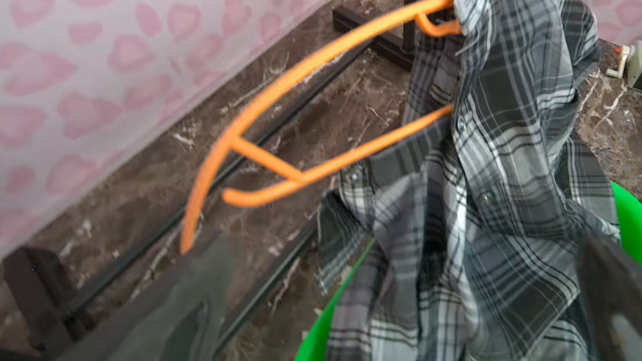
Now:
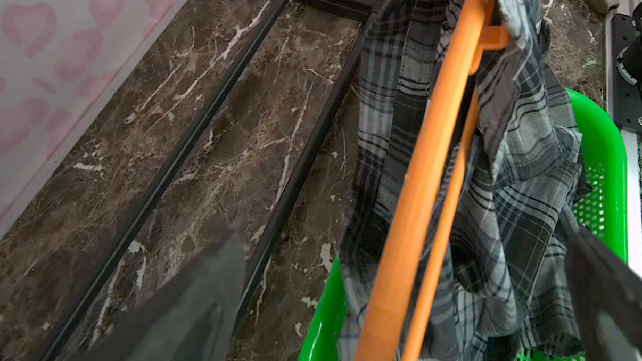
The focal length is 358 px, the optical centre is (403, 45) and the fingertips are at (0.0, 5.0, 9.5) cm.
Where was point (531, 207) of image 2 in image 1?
[550, 274]
